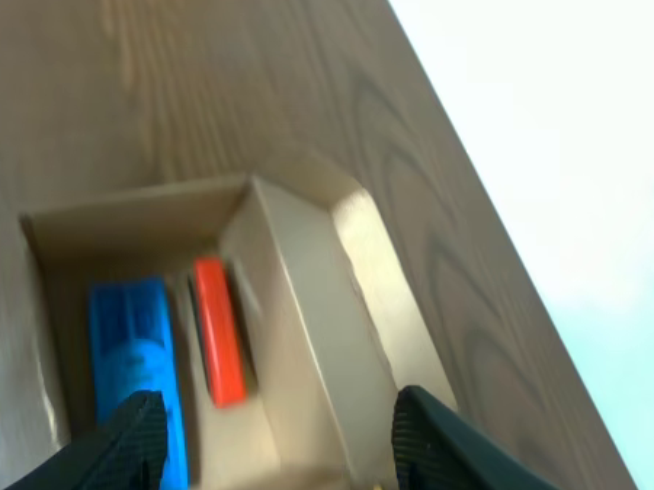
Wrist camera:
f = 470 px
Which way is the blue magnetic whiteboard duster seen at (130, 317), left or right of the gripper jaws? left
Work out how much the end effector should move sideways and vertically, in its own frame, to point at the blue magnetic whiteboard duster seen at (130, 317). 10.1 centimeters to the left and 10.5 centimeters down
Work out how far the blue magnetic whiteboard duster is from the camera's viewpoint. 32.2 centimeters
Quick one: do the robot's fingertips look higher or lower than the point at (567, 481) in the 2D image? higher
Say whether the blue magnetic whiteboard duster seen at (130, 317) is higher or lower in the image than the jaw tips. higher
